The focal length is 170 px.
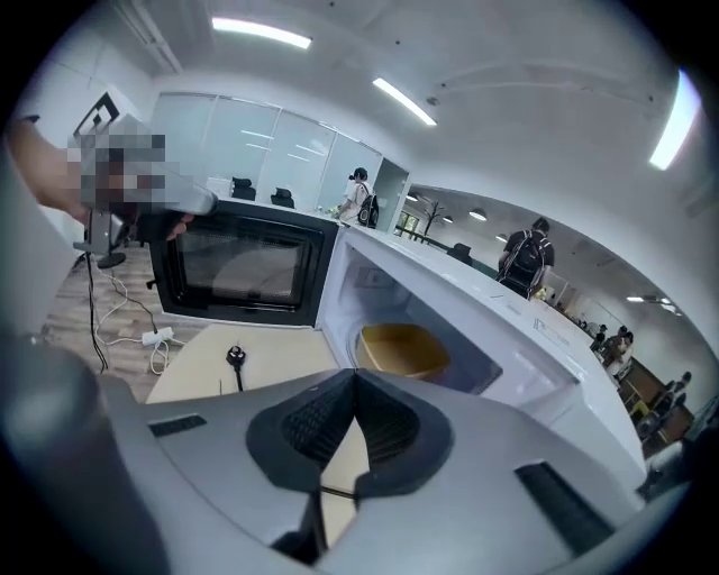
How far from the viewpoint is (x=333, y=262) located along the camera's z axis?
32.0cm

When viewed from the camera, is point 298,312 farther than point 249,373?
Yes

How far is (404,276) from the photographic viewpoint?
0.178m

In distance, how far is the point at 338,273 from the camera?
1.082 ft

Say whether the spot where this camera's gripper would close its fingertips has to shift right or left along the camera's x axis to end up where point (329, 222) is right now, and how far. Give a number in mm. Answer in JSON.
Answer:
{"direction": "left", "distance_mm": 43}

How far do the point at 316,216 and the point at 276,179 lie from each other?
10.538ft

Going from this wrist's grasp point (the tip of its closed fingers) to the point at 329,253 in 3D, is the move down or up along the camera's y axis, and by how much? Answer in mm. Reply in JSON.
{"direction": "up", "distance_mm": 113}

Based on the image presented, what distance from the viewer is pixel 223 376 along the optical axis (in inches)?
8.60

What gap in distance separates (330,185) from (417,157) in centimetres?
234.8

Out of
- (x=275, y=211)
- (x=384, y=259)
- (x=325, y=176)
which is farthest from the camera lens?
(x=325, y=176)

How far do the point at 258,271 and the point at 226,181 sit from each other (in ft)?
7.973

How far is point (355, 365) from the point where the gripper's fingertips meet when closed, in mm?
198

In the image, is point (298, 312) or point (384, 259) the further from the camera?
point (298, 312)

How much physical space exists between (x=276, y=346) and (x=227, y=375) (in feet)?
0.361

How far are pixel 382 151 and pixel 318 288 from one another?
406.2cm

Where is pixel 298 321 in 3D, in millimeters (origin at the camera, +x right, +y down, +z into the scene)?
(-134, 81, 362)

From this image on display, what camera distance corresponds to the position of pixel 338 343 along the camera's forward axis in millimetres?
324

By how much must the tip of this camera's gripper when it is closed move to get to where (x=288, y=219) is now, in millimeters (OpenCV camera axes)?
(-108, -161, 150)

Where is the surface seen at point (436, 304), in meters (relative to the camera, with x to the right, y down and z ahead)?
(0.070, 0.018, 0.144)

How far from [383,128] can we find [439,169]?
150.2cm

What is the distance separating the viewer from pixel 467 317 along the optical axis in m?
0.120

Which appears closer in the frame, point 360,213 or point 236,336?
point 236,336

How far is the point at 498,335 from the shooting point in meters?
0.099

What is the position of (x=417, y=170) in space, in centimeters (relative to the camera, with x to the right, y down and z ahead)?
(146.1, -285.7, 361.6)

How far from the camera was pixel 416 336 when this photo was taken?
357 mm

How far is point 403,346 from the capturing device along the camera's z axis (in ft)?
1.156

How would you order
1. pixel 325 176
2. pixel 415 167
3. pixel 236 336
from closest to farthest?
pixel 236 336
pixel 325 176
pixel 415 167
